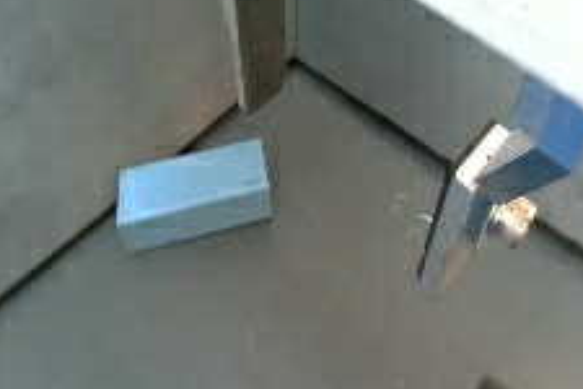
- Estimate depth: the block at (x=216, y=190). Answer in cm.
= 27.2
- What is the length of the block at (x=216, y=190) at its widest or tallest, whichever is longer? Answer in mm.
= 99
